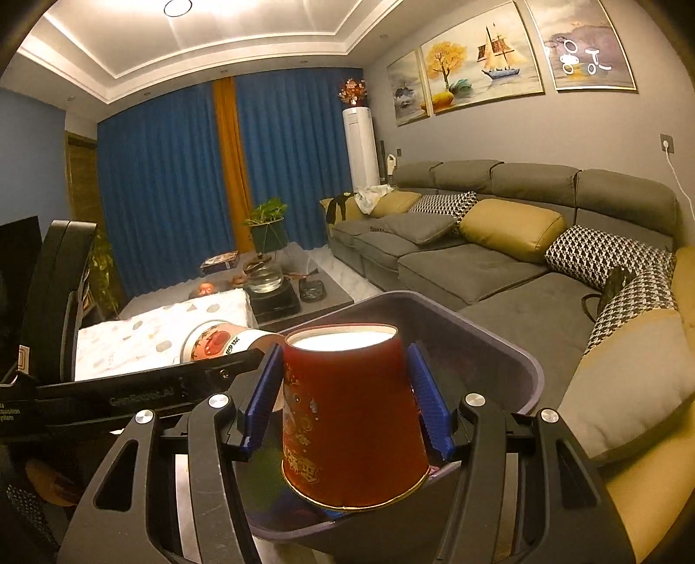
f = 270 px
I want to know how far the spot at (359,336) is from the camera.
Roughly 10.9 cm.
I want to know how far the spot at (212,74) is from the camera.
Roughly 211.4 cm.
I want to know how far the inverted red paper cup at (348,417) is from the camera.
Roughly 9.0 cm.
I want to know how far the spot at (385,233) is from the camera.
Roughly 189.8 cm.
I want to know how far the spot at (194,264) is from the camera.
Roughly 290.4 cm.
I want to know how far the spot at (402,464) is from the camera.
Roughly 9.2 cm.
